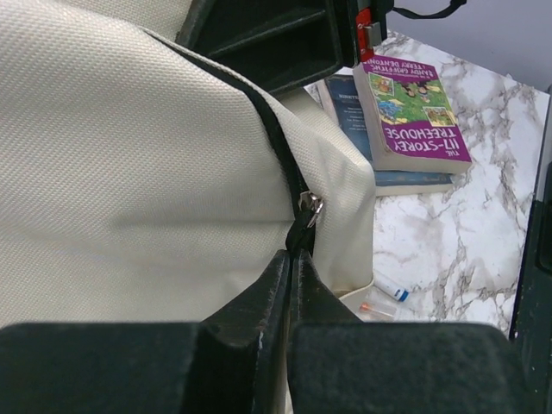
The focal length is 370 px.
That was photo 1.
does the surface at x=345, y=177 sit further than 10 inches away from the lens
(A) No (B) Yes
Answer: (A) No
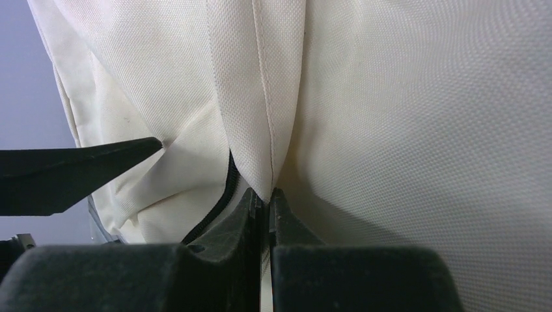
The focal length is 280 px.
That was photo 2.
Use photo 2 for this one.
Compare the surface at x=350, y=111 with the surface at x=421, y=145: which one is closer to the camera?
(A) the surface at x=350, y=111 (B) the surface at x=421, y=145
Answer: (B) the surface at x=421, y=145
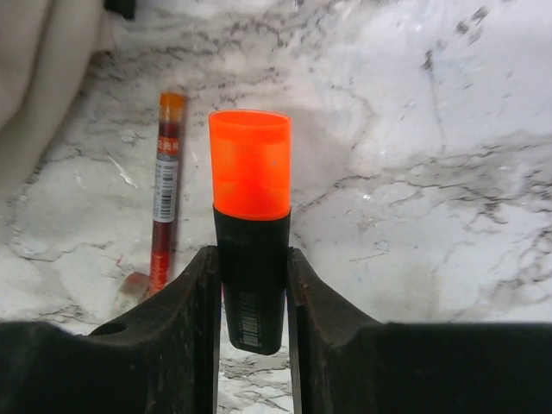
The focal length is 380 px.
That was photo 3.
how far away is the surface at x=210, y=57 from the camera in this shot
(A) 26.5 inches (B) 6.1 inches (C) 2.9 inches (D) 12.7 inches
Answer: (B) 6.1 inches
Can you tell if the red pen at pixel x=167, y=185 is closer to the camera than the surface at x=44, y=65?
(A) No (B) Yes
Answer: (A) No
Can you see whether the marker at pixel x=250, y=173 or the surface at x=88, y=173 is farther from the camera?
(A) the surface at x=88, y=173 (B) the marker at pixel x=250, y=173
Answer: (A) the surface at x=88, y=173
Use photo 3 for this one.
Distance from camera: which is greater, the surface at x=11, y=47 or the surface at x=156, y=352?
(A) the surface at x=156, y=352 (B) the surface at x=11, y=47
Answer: (B) the surface at x=11, y=47
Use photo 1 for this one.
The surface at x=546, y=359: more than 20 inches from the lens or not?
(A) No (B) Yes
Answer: (A) No
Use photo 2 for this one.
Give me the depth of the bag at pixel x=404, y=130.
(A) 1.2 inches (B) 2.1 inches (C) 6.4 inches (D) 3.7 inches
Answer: (D) 3.7 inches
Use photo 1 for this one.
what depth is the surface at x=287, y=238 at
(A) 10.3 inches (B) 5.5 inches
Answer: (B) 5.5 inches
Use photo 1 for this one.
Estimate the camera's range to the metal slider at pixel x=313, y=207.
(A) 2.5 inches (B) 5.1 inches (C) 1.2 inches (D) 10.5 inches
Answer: (B) 5.1 inches
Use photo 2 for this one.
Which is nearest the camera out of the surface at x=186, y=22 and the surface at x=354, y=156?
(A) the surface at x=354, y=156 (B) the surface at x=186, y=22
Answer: (A) the surface at x=354, y=156
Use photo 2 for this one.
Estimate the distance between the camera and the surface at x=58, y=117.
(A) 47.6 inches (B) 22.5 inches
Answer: (B) 22.5 inches
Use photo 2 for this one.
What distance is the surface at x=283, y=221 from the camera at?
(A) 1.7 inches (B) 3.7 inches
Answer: (B) 3.7 inches
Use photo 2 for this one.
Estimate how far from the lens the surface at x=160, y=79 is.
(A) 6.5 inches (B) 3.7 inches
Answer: (A) 6.5 inches
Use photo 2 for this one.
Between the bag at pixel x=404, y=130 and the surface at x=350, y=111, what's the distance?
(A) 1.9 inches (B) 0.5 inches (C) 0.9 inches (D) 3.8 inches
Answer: (C) 0.9 inches
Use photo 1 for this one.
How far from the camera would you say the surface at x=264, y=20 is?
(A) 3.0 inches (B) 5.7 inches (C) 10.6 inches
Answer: (B) 5.7 inches
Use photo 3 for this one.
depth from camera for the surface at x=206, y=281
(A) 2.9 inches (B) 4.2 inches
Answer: (B) 4.2 inches
